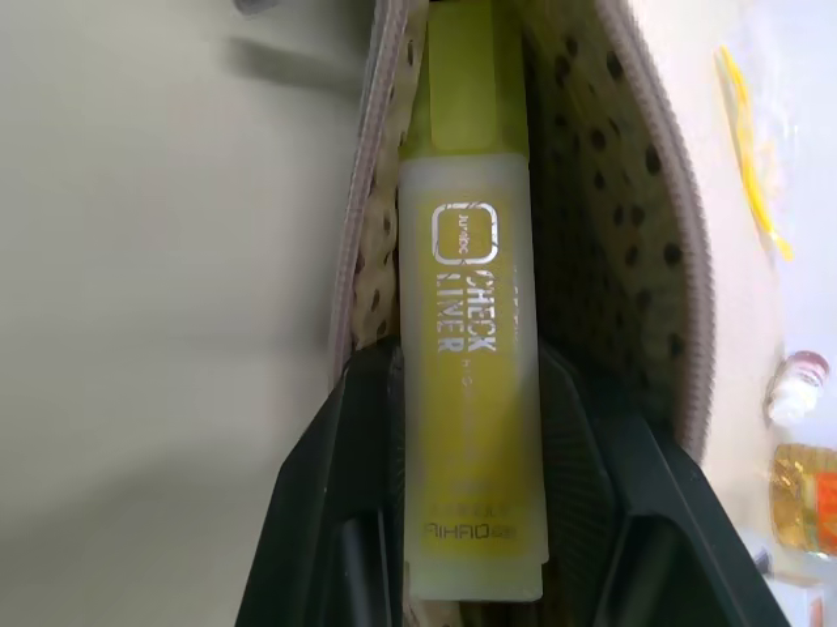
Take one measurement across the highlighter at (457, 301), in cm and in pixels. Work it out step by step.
Physical size ~ 2.3 cm
Edges: (401, 303), (534, 300)
Size in the image = sqrt((534 - 401)**2 + (303 - 300)**2) = 133 px
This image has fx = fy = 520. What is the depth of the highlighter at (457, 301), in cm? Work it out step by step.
Depth = focal length * physical size / size in the image = 520 * 2.3 / 133 = 9.0 cm
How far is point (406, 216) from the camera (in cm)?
9.0
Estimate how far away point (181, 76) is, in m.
0.111
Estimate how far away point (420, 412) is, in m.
0.087
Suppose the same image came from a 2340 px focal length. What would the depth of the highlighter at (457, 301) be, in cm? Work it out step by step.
Depth = focal length * physical size / size in the image = 2340 * 2.3 / 133 = 40.5 cm
